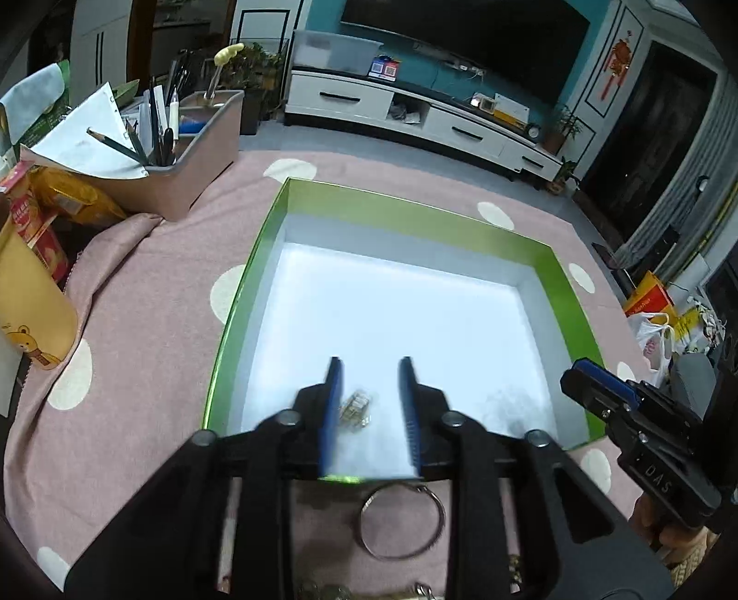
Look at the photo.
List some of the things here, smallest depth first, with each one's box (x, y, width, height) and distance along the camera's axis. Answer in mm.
small metal jewelry piece: [339, 390, 32, 39], 171 mm
black pen: [162, 128, 12, 39], 211 mm
green and white box: [203, 179, 401, 300], 270 mm
white tv cabinet: [285, 66, 277, 115], 1299 mm

